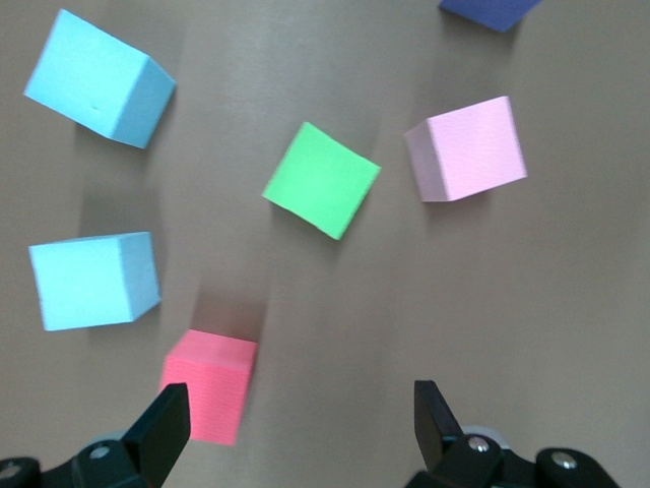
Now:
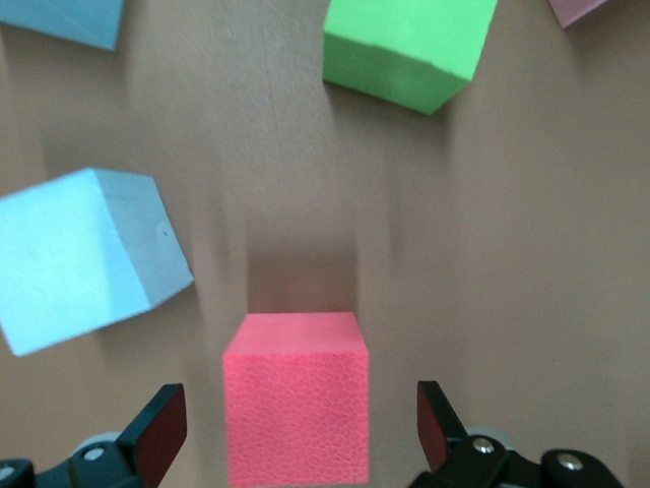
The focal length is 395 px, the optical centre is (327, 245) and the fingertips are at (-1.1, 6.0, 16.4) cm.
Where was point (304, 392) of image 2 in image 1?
[208, 387]
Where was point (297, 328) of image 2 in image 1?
[215, 347]
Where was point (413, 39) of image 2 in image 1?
[310, 211]
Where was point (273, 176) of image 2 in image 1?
[225, 248]
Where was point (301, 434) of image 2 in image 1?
[201, 411]
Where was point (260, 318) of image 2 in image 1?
[196, 334]
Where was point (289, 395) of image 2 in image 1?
[199, 387]
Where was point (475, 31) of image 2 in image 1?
[343, 215]
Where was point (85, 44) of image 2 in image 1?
[126, 144]
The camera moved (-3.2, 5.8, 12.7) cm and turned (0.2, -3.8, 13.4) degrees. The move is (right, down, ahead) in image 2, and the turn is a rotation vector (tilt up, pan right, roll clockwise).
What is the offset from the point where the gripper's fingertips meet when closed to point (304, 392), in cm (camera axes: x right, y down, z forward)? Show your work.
In image 1: (208, 387)
Lens distortion: small
With the camera's turn undone = (208, 387) rotated by (-0.2, 3.8, -13.4) degrees = (271, 407)
Parallax in x = 271 - 304 = -33 px
Pixels from centre = 271 - 327 = -56 px
Depth = (focal length * move right - pixels from centre * move ahead) / parallax = (395 * (-3.2) - (-56) * 12.7) / (-33) = (-1264 - (-711.2)) / (-33) = -552.8 / (-33) = 16.8 cm
Right of the camera = (x - centre x) * depth / focal length = (304 - 327) * 16.8 / 395 = -1.0 cm
Down from the camera = (y - centre y) * depth / focal length = (392 - 245) * 16.8 / 395 = 6.3 cm
Offset = (right, down, depth) - fingertips = (-1.0, 6.3, 16.8) - (-1.1, 6.0, 16.4) = (0.1, 0.3, 0.4) cm
Between the fingers? yes
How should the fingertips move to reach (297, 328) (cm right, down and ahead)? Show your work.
In image 1: (215, 347)
Lens distortion: small
With the camera's turn undone = (215, 347) rotated by (-0.2, 3.8, -13.4) degrees = (269, 367)
Parallax in y = 367 - 328 = 39 px
Pixels from centre = 367 - 245 = 122 px
Depth = (focal length * move down - pixels from centre * move ahead) / parallax = (395 * 5.8 - 122 * 12.7) / 39 = (2291 - 1549.4) / 39 = 741.6 / 39 = 19.0 cm
Right of the camera = (x - centre x) * depth / focal length = (297 - 327) * 19.0 / 395 = -1.4 cm
Down from the camera = (y - centre y) * depth / focal length = (328 - 245) * 19.0 / 395 = 4.0 cm
Offset = (right, down, depth) - fingertips = (-1.4, 4.0, 19.0) - (-1.1, 6.0, 16.4) = (-0.3, -2.0, 2.6) cm
Between the fingers? no
